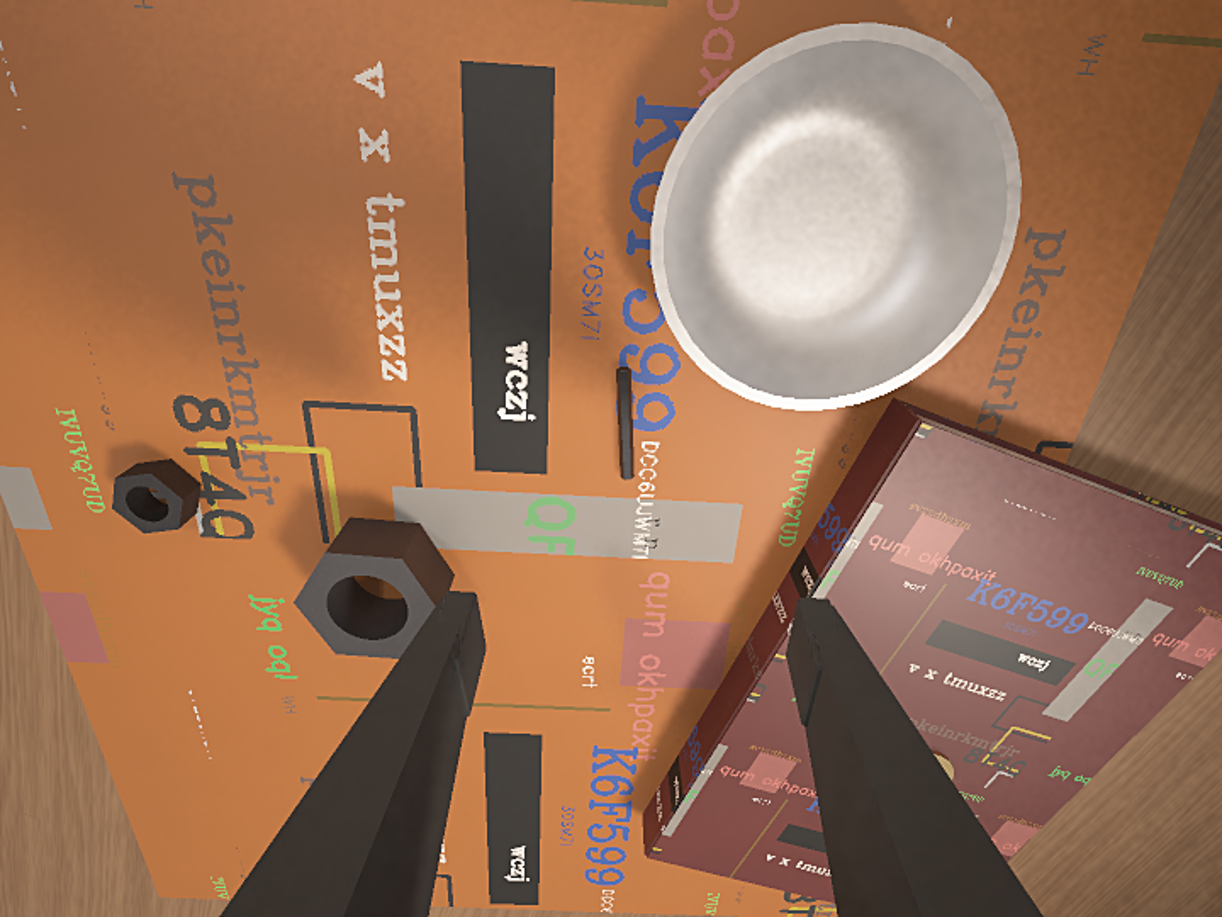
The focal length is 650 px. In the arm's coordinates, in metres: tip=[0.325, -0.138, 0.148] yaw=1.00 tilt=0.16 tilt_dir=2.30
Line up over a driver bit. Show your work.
Driver bit: pixel (625, 423)
Spot straight below the gripper: (627, 478)
Gap right in the image ≈ -0.001 m
Gap up in the image ≈ 0.020 m
Image right, in the arm's axes = (cos(yaw), sin(yaw)) = (cos(1.00), sin(1.00)) = (0.540, 0.841)
Image up, in the arm's axes = (-sin(yaw), cos(yaw)) = (-0.841, 0.540)
Move = gap right * image right + gap up * image up = -0.001 * (0.540, 0.841) + 0.020 * (-0.841, 0.540) = (-0.017, 0.010) m
Target = tip + move = (0.325, -0.138) + (-0.017, 0.010) = (0.308, -0.128) m
Length of the move = sqrt((-0.017)^2 + 0.010^2) = 0.01972 m
Lined up to begin with (within 0.02 m)? 0.01972 < 0.02, so yes
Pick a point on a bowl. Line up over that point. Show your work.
Bowl: pixel (835, 216)
Spot straight below the gripper: (627, 478)
Gap right in the image ≈ 0.053 m
Gap up in the image ≈ 0.075 m
Image right, in the arm's axes = (cos(yaw), sin(yaw)) = (cos(1.00), sin(1.00)) = (0.540, 0.841)
Image up, in the arm's axes = (-sin(yaw), cos(yaw)) = (-0.841, 0.540)
Move = gap right * image right + gap up * image up = 0.053 * (0.540, 0.841) + 0.075 * (-0.841, 0.540) = (-0.034, 0.085) m
Target = tip + move = (0.325, -0.138) + (-0.034, 0.085) = (0.291, -0.053) m
Length of the move = sqrt((-0.034)^2 + 0.085^2) = 0.092 m
Lined up to begin with (within 0.02 m)? 0.092 >= 0.02, so no
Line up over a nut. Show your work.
Nut: pixel (367, 612)
Spot straight below the gripper: (627, 478)
Gap right in the image ≈ -0.086 m
Gap up in the image ≈ -0.044 m
Image right, in the arm's axes = (cos(yaw), sin(yaw)) = (cos(1.00), sin(1.00)) = (0.540, 0.841)
Image up, in the arm's axes = (-sin(yaw), cos(yaw)) = (-0.841, 0.540)
Move = gap right * image right + gap up * image up = -0.086 * (0.540, 0.841) + (-0.044) * (-0.841, 0.540) = (-0.009, -0.096) m
Target = tip + move = (0.325, -0.138) + (-0.009, -0.096) = (0.316, -0.234) m
Length of the move = sqrt((-0.009)^2 + (-0.096)^2) = 0.096 m
Lined up to begin with (within 0.02 m)? 0.096 >= 0.02, so no
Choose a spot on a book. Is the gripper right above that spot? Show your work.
Book: pixel (964, 634)
Spot straight below the gripper: (627, 478)
Gap right in the image ≈ 0.106 m
Gap up in the image ≈ -0.048 m
Image right, in the arm's axes = (cos(yaw), sin(yaw)) = (cos(1.00), sin(1.00)) = (0.540, 0.841)
Image up, in the arm's axes = (-sin(yaw), cos(yaw)) = (-0.841, 0.540)
Move = gap right * image right + gap up * image up = 0.106 * (0.540, 0.841) + (-0.048) * (-0.841, 0.540) = (0.098, 0.063) m
Target = tip + move = (0.325, -0.138) + (0.098, 0.063) = (0.423, -0.075) m
Length of the move = sqrt(0.098^2 + 0.063^2) = 0.117 m
Lined up (within 0.02 m)? 0.117 >= 0.02, so no
